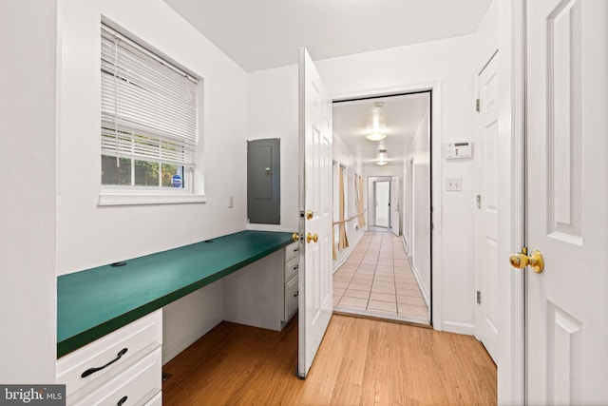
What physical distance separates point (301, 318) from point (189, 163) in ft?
4.90

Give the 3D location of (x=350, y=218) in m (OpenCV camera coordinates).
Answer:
(1.09, 0.36, 5.95)

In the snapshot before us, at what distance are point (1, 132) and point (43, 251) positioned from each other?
8.1 inches

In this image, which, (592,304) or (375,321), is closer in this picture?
(592,304)

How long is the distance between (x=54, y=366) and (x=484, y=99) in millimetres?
2584

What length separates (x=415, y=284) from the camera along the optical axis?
353 centimetres

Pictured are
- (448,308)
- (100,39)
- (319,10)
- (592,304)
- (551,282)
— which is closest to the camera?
(592,304)

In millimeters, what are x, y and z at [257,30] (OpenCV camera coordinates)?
(-379, -1413, 2068)

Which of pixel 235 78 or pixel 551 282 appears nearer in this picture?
pixel 551 282

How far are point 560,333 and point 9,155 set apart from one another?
1300mm

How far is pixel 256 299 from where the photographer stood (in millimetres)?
2287

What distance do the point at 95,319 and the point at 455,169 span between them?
2458mm

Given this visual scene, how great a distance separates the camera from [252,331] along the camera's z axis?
2217mm

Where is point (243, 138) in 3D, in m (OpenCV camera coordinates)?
(-0.64, -0.68, 2.66)

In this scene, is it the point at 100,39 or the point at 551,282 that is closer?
the point at 551,282

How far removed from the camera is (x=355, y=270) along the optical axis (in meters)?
4.26

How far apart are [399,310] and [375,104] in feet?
8.05

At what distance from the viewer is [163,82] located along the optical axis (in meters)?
1.83

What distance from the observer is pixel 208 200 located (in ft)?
7.09

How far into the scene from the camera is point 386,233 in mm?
9156

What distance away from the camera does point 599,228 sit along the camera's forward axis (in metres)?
0.58

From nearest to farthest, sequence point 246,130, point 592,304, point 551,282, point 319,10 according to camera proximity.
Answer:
point 592,304 → point 551,282 → point 319,10 → point 246,130

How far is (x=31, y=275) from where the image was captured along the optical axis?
1.42ft
